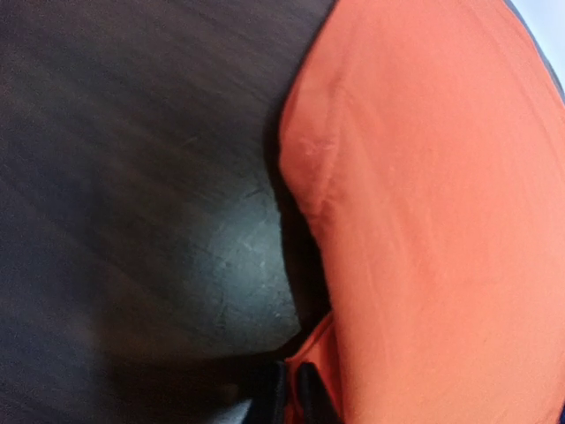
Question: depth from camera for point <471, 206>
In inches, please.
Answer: about 6 inches

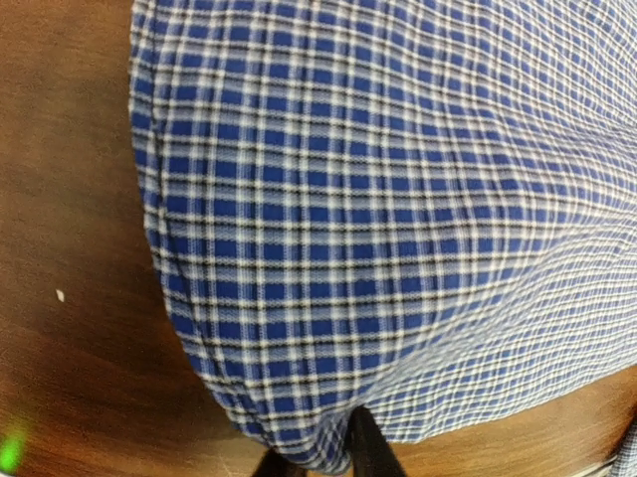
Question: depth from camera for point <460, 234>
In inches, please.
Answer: about 3 inches

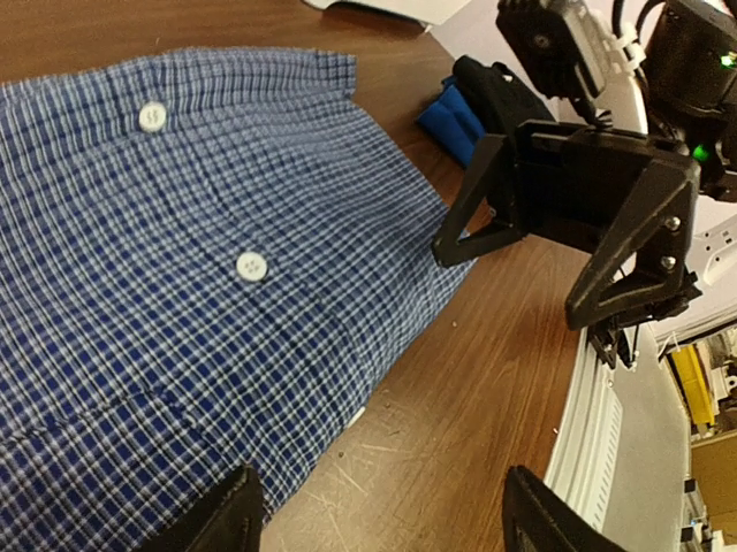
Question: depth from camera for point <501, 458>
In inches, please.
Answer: about 10 inches

